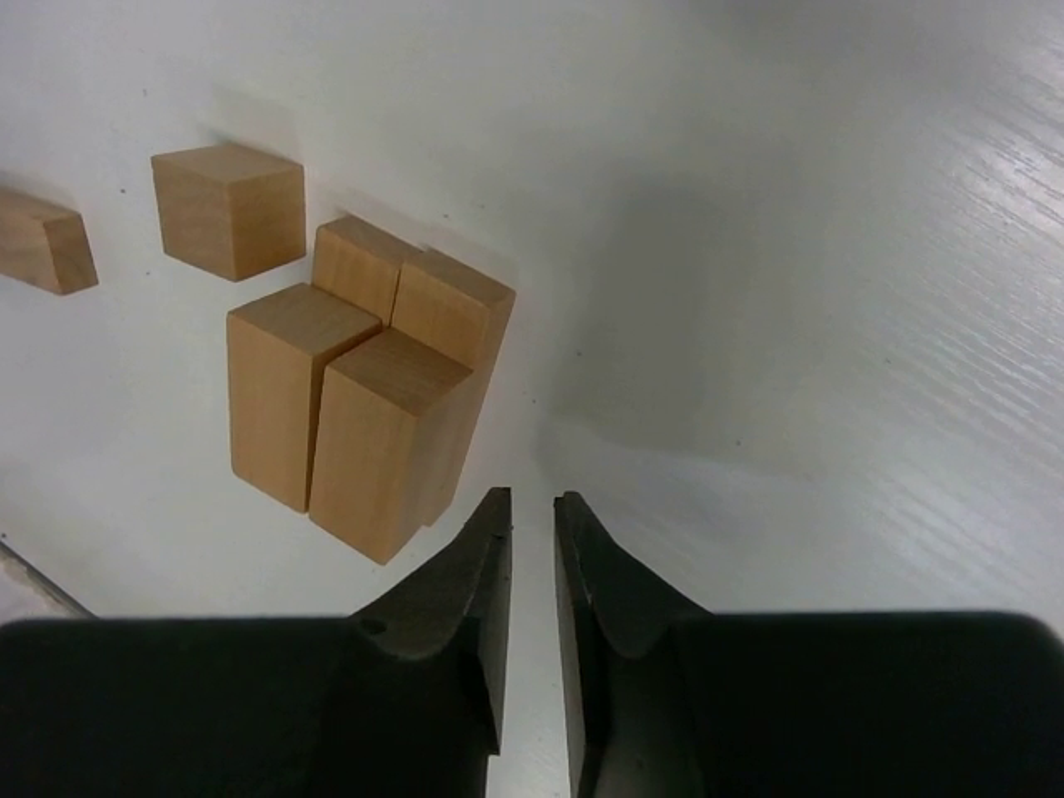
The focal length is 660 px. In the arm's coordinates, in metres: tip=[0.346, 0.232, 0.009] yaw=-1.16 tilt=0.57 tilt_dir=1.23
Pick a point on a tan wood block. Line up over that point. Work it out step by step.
Tan wood block: pixel (45, 253)
Spot straight below the gripper: (574, 448)
Error right in the picture ≈ -0.178 m
Error up in the picture ≈ 0.037 m
Picture right, in the arm's axes = (cos(yaw), sin(yaw)) = (cos(-1.16), sin(-1.16)) = (0.399, -0.917)
Picture up, in the arm's axes = (-sin(yaw), cos(yaw)) = (0.917, 0.399)
Move = error right × picture right + error up × picture up = -0.178 × (0.399, -0.917) + 0.037 × (0.917, 0.399) = (-0.037, 0.178) m
New position = tip + move = (0.346, 0.232) + (-0.037, 0.178) = (0.309, 0.410) m
Distance to move = √((-0.037)² + 0.178²) = 0.182 m
Lined up to begin with (within 0.02 m)? 0.182 ≥ 0.02, so no
